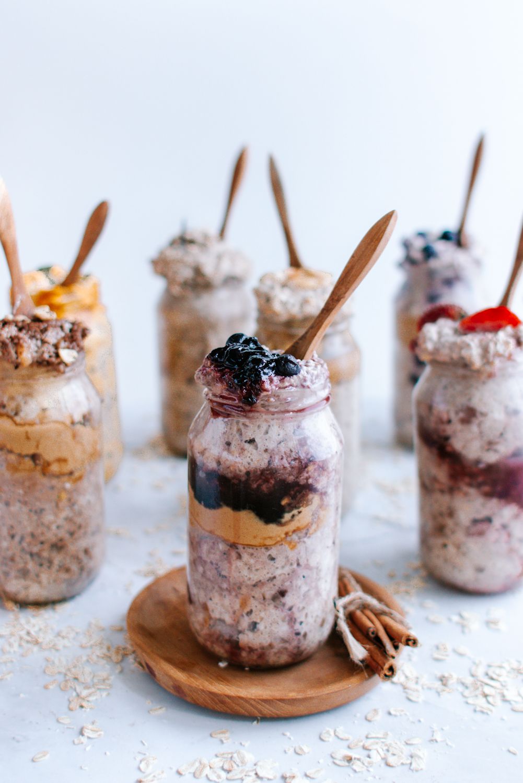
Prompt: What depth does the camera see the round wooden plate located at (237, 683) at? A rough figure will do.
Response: 59 centimetres

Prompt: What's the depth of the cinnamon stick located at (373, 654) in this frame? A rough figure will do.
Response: 60 centimetres

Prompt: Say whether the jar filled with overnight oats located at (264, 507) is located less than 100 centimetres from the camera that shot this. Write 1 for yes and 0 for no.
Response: 1

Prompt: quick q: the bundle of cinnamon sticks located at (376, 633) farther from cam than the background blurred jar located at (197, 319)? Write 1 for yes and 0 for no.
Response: 0

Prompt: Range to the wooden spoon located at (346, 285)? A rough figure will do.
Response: 58 centimetres

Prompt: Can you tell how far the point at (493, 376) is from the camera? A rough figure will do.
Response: 65 centimetres

